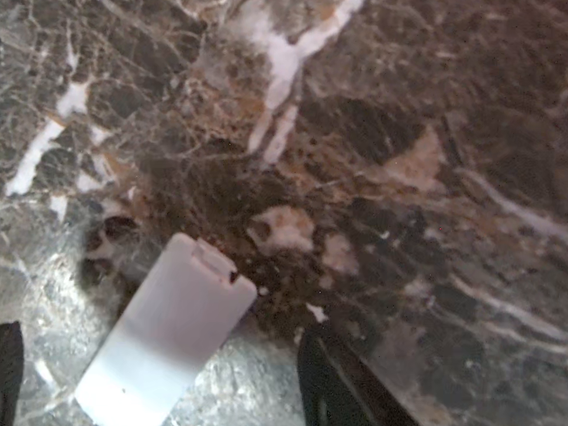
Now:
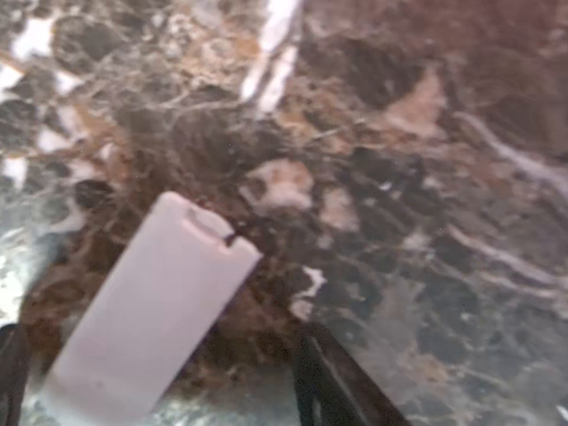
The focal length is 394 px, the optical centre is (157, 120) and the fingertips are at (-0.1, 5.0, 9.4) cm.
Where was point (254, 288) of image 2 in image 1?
[260, 319]
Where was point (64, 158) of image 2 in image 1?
[97, 197]
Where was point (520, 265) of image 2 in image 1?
[529, 319]
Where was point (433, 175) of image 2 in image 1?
[434, 226]
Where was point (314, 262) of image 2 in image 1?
[316, 300]
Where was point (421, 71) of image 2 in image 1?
[420, 129]
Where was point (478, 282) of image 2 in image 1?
[482, 332]
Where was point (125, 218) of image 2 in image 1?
[147, 250]
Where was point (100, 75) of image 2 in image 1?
[126, 129]
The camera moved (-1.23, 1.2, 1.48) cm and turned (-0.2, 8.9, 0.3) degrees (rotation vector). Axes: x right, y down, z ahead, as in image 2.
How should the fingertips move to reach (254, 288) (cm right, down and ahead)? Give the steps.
Match in image 1: (260, 319)
Lens distortion: small
Without the rotation = (260, 319) rotated by (0.2, -8.9, -0.3) degrees = (198, 311)
Parallax in x = 198 − 254 = -56 px
Pixels from centre = 198 − 157 = 41 px
Depth = (focal length × move right − pixels from centre × move ahead) ÷ parallax = (394 × (-1.23) − 41 × 1.48) ÷ (-56) = (-484.62 − 60.68) ÷ (-56) = -545.3 ÷ (-56) = 9.7 cm
Right of the camera ≈ 2.4 cm
Down from the camera ≈ 3.9 cm
From the fingertips = (right, down, depth) − fingertips = (2.4, 3.9, 9.7) − (-0.1, 5.0, 9.4) = (2.5, -1.1, 0.3) cm
Is that point where the fingertips would close? maybe
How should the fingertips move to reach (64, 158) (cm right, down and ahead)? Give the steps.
Match in image 1: (97, 197)
Lens distortion: small, but non-square pixels can throw off triangulation
Estimated depth ≈ 9.4 cm
Right of the camera = (x − centre x) × depth ÷ focal length = (64 − 157) × 9.4 ÷ 394 = -2.2 cm
Down from the camera = (y − centre y) × depth ÷ focal length = (158 − 120) × 9.4 ÷ 394 = 0.9 cm
From the fingertips = (right, down, depth) − fingertips = (-2.2, 0.9, 9.4) − (-0.1, 5.0, 9.4) = (-2.1, -4.1, 0.0) cm
Is that point where the fingertips would close? no
